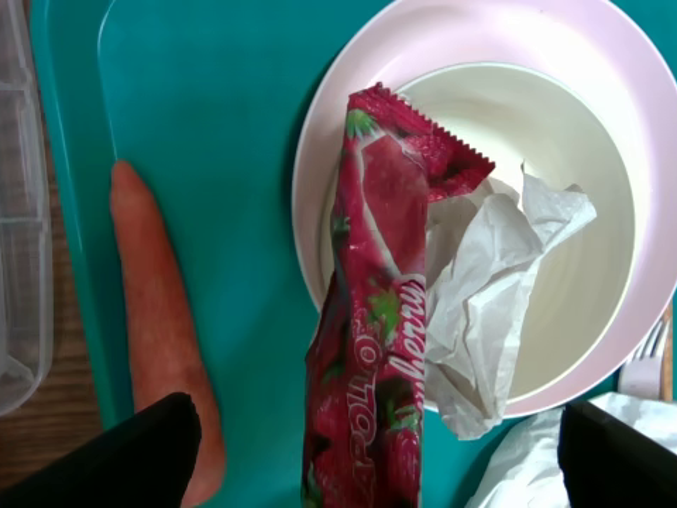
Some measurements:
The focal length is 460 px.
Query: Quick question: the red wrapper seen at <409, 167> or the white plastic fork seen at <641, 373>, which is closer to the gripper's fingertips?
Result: the red wrapper
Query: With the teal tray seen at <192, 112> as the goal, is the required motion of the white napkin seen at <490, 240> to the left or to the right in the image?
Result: left
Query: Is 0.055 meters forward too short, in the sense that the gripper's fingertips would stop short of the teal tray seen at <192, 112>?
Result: yes
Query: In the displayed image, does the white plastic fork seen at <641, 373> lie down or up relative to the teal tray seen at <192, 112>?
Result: down
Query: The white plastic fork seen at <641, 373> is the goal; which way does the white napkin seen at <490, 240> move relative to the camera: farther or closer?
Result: farther
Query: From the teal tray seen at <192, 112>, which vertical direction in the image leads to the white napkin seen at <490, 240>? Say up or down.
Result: down
